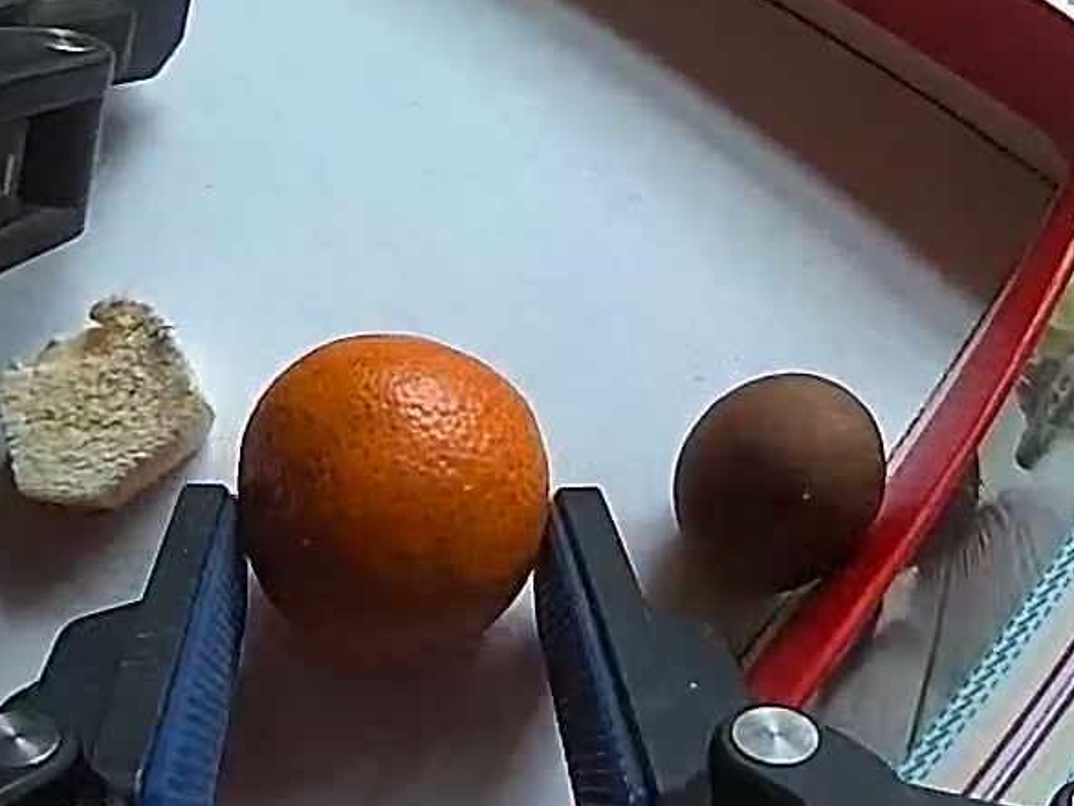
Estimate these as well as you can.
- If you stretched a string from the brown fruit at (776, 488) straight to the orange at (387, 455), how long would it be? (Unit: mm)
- 42 millimeters.
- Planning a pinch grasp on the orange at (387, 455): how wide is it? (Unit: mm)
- 31 millimeters.
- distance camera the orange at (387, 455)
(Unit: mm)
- 107 millimeters.
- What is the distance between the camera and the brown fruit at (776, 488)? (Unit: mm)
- 112 millimeters.
